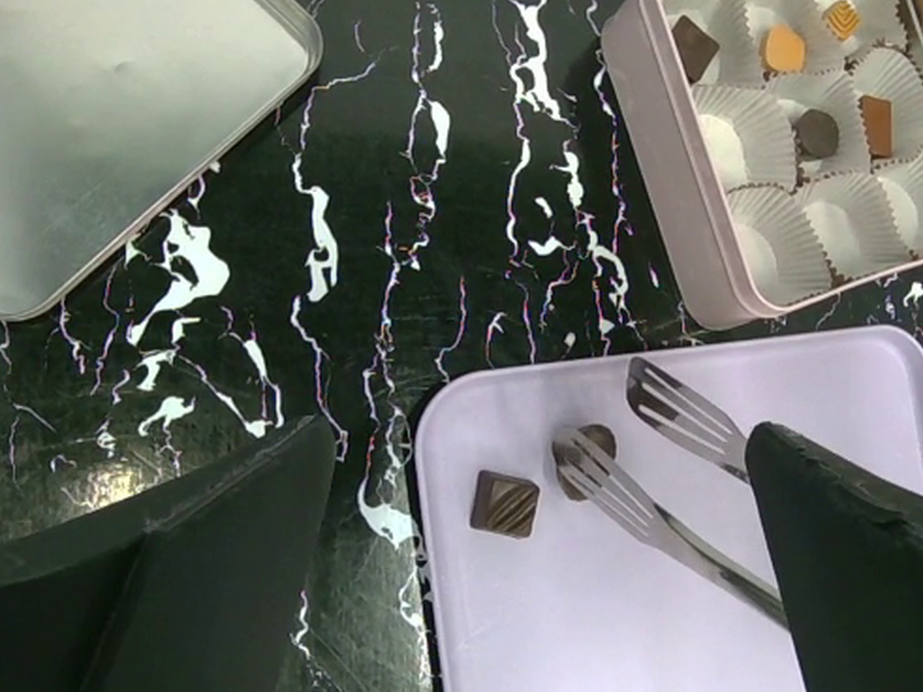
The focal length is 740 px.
<question>Still short of the lid @ (119, 40) after the jaws advance 10 cm straight ahead? Reply YES or NO.</question>
<answer>YES.</answer>
<question>My fingers vs the lid @ (119, 40): how far apart, left to right (centimetres)? Roughly is fine.</question>
<answer>18 left</answer>
